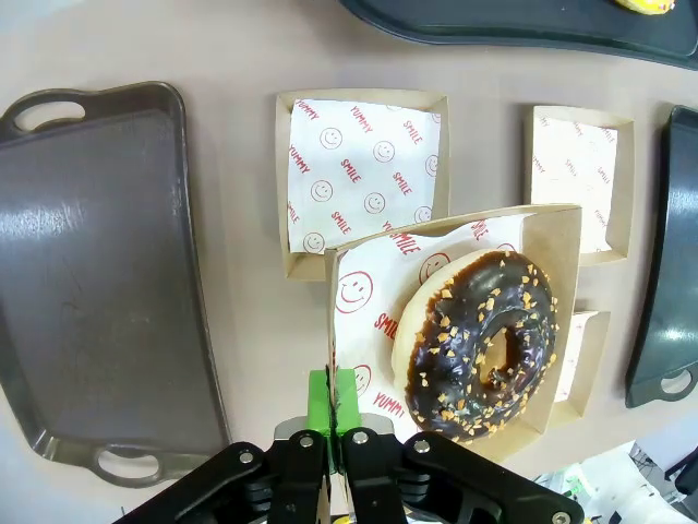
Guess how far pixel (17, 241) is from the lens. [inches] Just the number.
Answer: 11.6
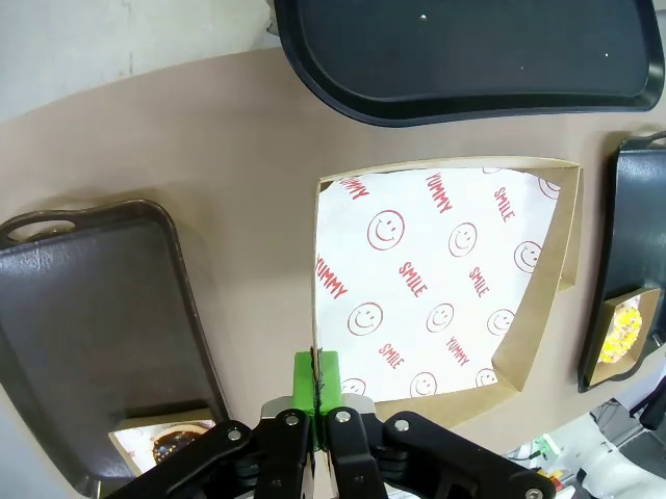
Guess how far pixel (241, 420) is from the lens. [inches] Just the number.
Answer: 15.7
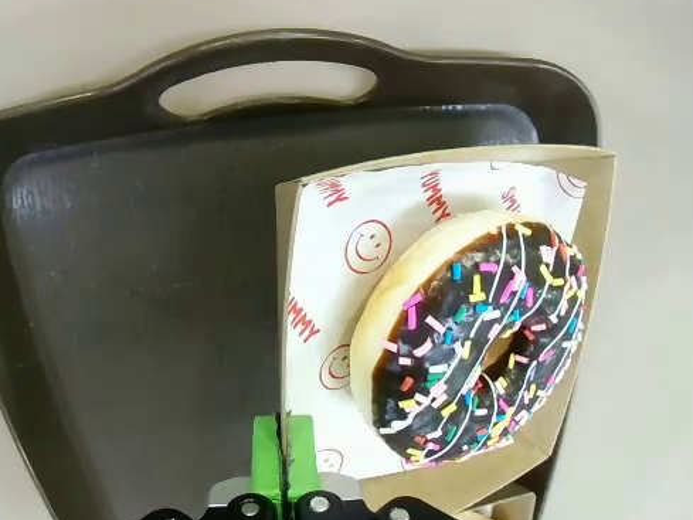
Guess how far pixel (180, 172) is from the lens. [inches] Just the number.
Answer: 8.0
